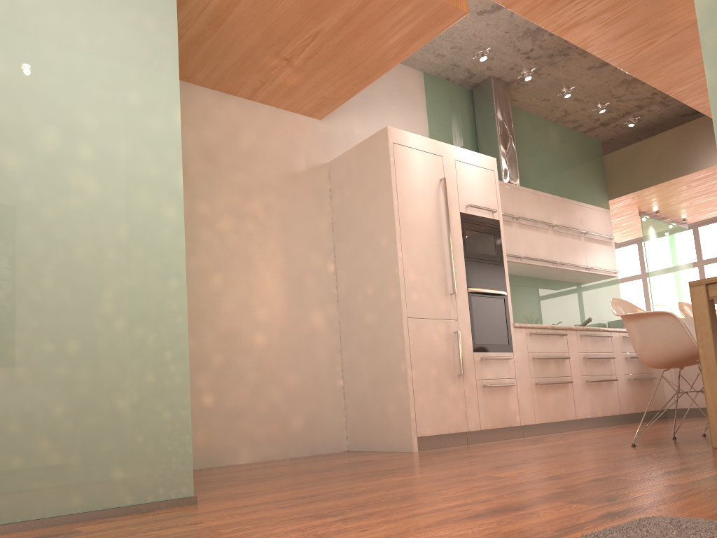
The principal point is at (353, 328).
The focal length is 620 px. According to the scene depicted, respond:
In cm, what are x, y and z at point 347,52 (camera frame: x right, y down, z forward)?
(-4, -181, 404)

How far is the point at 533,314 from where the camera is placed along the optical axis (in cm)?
628

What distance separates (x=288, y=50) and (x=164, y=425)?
9.10 ft

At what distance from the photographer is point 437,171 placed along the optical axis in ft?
15.2

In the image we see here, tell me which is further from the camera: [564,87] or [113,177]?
[564,87]

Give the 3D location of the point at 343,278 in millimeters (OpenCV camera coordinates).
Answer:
(-81, -388, 4745)

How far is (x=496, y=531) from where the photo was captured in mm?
1415

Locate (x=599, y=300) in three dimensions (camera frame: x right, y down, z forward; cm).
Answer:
(282, -33, 709)

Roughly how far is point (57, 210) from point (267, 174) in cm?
258

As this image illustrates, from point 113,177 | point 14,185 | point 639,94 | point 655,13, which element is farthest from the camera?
point 639,94

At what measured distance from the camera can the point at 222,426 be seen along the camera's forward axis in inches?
160

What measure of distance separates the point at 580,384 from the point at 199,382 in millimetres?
3264

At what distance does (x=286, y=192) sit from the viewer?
4647mm

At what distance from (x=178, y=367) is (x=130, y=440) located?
0.31 m

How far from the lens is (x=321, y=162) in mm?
4898

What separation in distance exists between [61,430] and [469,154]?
3.84 meters

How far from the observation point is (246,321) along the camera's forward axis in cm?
428

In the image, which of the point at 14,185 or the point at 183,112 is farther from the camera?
the point at 183,112

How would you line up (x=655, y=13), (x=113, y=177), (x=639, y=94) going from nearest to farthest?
1. (x=113, y=177)
2. (x=655, y=13)
3. (x=639, y=94)

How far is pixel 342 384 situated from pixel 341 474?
1.78 metres

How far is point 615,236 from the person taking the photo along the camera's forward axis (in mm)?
9289

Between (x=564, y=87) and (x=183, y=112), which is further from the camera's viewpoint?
(x=564, y=87)

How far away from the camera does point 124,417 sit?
2.15 m
